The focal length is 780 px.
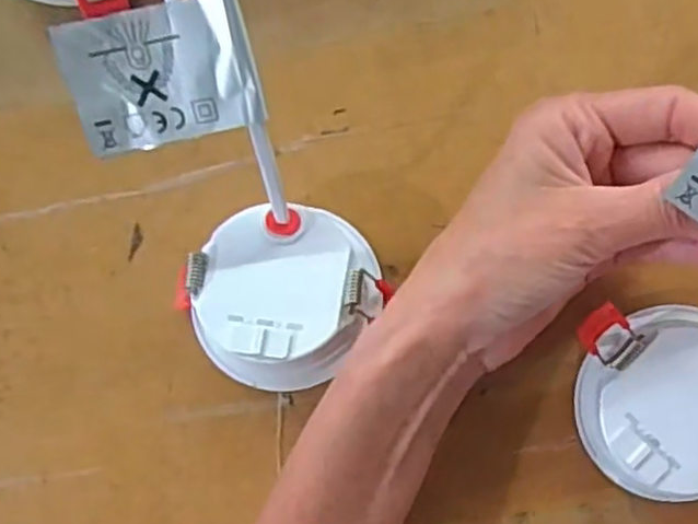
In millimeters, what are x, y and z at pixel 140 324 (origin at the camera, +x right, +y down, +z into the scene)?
(-83, 26, 328)

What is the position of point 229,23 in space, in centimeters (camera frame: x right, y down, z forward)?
(-3.5, -7.2, 25.1)

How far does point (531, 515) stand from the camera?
29.0 centimetres

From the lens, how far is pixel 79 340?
32.9 cm

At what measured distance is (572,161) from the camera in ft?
0.808

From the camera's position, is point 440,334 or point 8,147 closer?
point 440,334

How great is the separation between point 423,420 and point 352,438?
2.6 centimetres

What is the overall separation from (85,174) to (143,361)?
0.079m

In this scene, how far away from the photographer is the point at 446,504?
29.7cm

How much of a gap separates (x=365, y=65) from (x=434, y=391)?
137 millimetres

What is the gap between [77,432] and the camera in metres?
0.325

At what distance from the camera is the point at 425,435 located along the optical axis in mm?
264

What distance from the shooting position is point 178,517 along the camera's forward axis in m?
0.319

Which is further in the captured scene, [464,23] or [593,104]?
[464,23]

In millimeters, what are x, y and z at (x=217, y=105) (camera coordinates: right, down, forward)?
(-40, -49, 258)

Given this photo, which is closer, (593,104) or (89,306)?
(593,104)

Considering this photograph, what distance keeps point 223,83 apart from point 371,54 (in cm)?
8.2

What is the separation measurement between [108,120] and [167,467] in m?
0.140

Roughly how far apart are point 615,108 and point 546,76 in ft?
0.213

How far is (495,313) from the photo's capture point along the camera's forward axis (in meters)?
0.241

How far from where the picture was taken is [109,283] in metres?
0.331
